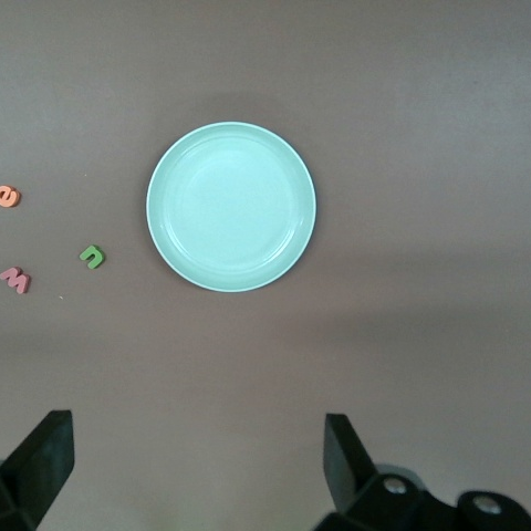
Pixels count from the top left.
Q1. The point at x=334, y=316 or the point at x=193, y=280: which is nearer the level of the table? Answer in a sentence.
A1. The point at x=334, y=316 is lower.

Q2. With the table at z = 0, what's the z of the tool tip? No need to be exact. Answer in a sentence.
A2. The drop is 15 in.

